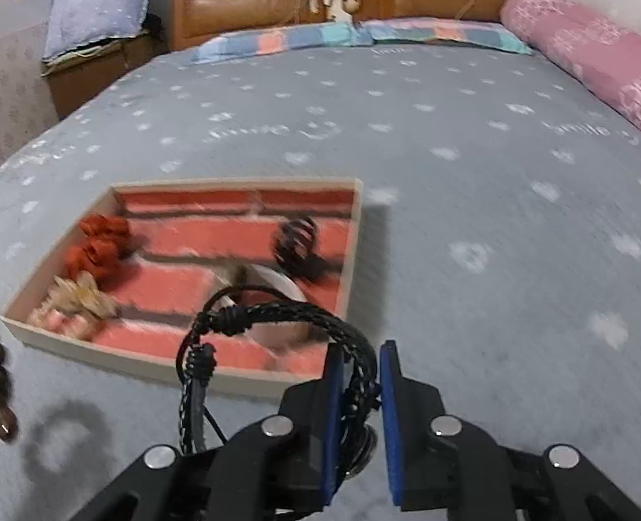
sensor-to-spot at (323, 500) distance	62 millimetres
the spot at (60, 44) depth	1444 millimetres
distance from camera to the spot at (456, 86)	768 millimetres
the spot at (613, 90) or the spot at (90, 467) farther away	The spot at (613, 90)
the spot at (629, 338) depth (from camera)	232 millimetres
the spot at (219, 144) distance from lens	601 millimetres
spatial distance the spot at (323, 500) to the spot at (90, 467)	245 millimetres
